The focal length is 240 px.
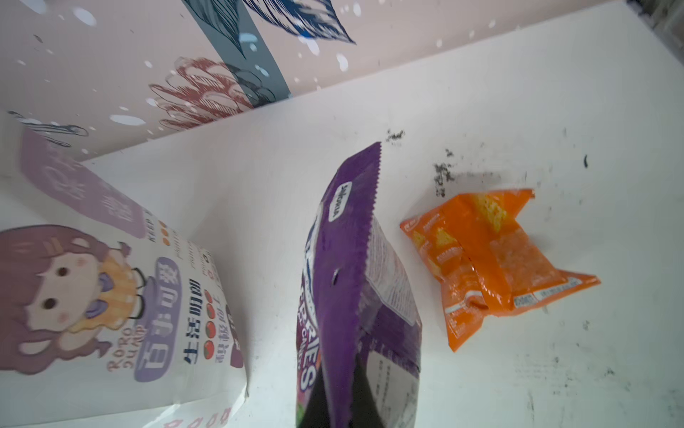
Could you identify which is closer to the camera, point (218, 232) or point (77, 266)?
point (77, 266)

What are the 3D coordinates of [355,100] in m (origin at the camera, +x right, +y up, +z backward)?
(0.025, 0.175, -0.408)

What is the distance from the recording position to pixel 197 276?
258mm

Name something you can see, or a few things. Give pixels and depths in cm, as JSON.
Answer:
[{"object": "orange packet", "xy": [491, 259], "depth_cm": 21.1}, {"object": "paper bag", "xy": [192, 334], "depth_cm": 21.9}]

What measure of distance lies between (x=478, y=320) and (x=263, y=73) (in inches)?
18.85

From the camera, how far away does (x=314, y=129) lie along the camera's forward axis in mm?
410

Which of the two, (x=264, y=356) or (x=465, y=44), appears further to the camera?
(x=465, y=44)

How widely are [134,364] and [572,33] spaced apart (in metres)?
0.60

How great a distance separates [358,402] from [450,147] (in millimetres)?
323

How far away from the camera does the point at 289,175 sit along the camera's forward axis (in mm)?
386

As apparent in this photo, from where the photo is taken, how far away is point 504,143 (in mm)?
304

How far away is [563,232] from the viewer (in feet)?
0.81

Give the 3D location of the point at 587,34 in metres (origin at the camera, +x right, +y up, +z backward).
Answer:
(0.339, 0.227, -0.329)

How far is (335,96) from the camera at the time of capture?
0.43m

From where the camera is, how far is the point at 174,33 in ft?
1.25

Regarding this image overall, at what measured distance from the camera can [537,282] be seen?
182 millimetres

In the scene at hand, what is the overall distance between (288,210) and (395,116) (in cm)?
21.4

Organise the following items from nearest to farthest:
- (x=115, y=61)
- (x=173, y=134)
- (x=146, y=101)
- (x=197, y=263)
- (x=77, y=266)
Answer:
(x=77, y=266) < (x=197, y=263) < (x=115, y=61) < (x=146, y=101) < (x=173, y=134)
